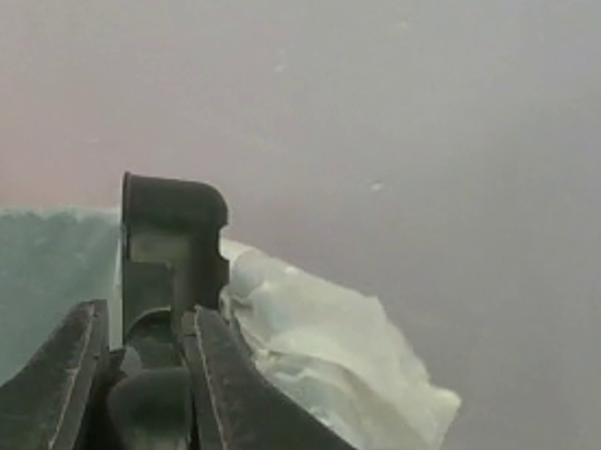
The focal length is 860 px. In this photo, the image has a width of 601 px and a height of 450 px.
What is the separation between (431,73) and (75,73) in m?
0.23

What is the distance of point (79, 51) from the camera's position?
53.3 cm

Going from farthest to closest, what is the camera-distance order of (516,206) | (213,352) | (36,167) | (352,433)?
1. (36,167)
2. (516,206)
3. (352,433)
4. (213,352)

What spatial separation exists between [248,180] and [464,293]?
0.477 ft

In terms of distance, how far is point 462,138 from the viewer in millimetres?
465

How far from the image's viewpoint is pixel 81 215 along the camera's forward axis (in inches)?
15.22

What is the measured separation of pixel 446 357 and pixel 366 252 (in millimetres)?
87

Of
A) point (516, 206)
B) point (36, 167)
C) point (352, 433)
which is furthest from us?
point (36, 167)

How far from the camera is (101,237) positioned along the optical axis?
1.270ft

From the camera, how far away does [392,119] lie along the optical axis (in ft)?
1.56

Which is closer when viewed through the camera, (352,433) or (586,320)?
(352,433)

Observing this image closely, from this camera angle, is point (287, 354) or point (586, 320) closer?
point (287, 354)

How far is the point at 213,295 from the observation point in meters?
0.21

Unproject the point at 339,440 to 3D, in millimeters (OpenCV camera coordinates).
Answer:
(4, 22, 90)

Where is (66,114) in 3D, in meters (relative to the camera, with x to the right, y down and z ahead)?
(-0.160, -0.076, 0.571)

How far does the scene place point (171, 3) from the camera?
0.48 metres

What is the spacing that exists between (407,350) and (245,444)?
0.982 feet

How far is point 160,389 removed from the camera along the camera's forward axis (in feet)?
0.35

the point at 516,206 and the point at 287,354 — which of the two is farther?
the point at 516,206

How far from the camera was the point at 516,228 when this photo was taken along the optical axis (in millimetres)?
485

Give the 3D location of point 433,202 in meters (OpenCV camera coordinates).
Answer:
(0.072, -0.013, 0.495)

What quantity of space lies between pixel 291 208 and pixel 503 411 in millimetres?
186
